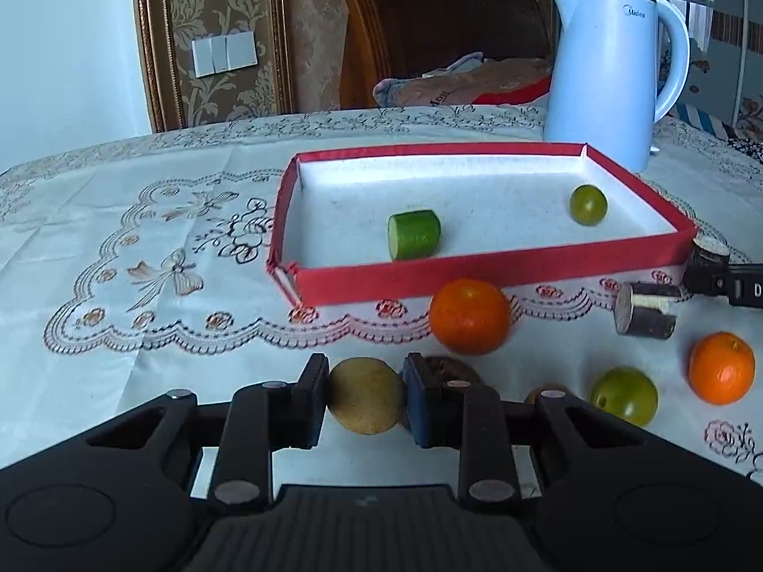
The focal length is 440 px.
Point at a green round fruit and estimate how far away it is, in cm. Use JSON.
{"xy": [622, 391], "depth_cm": 16.3}
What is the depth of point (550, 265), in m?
0.264
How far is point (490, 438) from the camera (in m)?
0.077
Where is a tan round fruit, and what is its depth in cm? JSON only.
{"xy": [364, 391], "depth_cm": 13.5}
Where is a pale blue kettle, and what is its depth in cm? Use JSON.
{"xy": [603, 102], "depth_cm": 43.0}
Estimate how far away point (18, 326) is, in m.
0.243
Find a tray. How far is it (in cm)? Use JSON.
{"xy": [500, 199], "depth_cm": 37.8}
